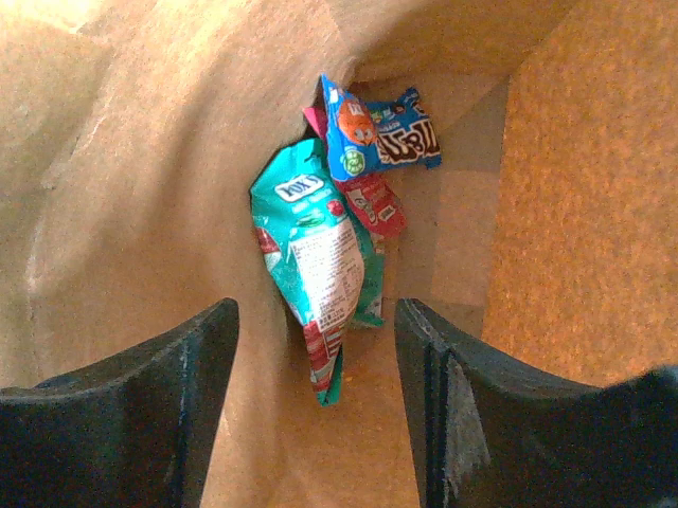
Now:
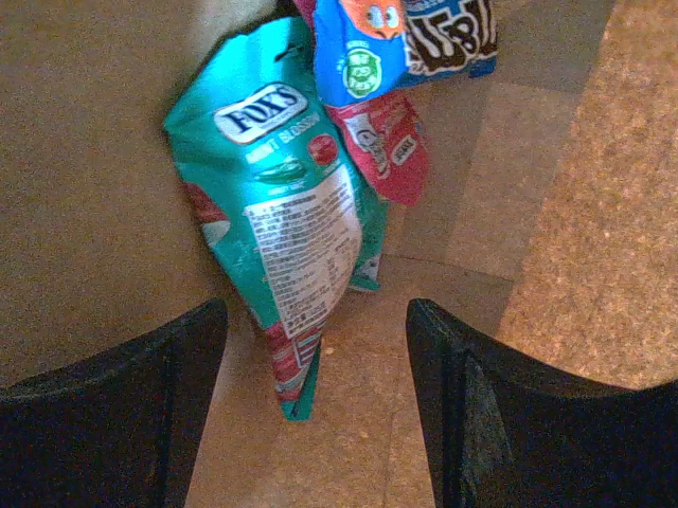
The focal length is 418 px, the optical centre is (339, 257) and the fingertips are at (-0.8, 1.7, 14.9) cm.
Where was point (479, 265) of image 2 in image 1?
[456, 298]
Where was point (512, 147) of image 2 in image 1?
[463, 210]
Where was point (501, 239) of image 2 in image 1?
[468, 276]
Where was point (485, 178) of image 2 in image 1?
[449, 234]
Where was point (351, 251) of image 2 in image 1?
[358, 275]
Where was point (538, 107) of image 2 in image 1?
[475, 183]
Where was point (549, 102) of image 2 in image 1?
[481, 178]
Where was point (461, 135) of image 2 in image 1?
[427, 207]
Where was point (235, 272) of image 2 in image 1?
[284, 286]
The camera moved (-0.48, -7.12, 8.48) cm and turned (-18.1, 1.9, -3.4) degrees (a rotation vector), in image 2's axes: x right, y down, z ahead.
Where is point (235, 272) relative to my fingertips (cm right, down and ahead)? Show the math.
Same point in image 1: (284, 286)
Lens distortion: small
Corrected for the turn = (284, 286) rotated by (18.1, -1.9, 3.4) degrees = (270, 148)
Parallax in y = 148 - 272 = -124 px
Pixels from centre = 148 - 257 = -109 px
Depth = (focal length · move down - pixels from centre · move ahead) / parallax = (418 · (-7.12) - (-109) · 8.48) / (-124) = (-2976.16 - (-924.32)) / (-124) = -2051.84 / (-124) = 16.5 cm
Right of the camera = (x - centre x) · depth / focal length = (235 - 339) · 16.5 / 418 = -4.1 cm
Down from the camera = (y - centre y) · depth / focal length = (272 - 257) · 16.5 / 418 = 0.6 cm
From the fingertips = (right, down, depth) - fingertips = (-4.1, 0.6, 16.5) - (-0.8, 1.7, 14.9) = (-3.3, -1.1, 1.6) cm
Would closing now pinch that exact spot? no
